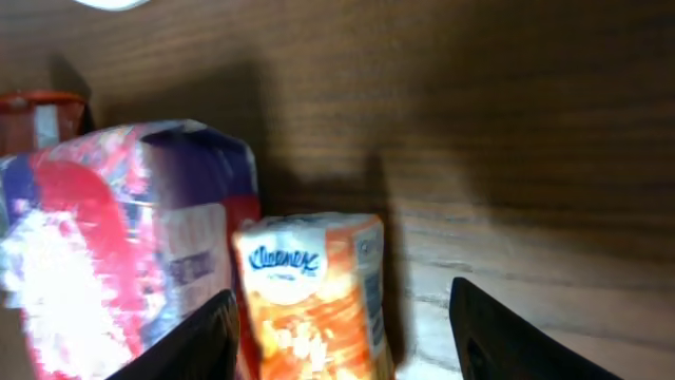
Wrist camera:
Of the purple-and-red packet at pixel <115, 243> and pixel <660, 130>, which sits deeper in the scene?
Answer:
The purple-and-red packet at pixel <115, 243>.
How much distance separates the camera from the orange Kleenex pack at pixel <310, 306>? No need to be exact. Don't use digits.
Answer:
Eleven centimetres.
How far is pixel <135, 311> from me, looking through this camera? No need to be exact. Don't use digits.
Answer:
Twelve centimetres.
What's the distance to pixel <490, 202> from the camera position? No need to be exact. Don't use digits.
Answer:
Twelve centimetres.
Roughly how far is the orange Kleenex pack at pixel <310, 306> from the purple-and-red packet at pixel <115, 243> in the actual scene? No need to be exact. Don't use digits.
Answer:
Seven centimetres.
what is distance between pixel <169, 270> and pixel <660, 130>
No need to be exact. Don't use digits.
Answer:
Fifteen centimetres.
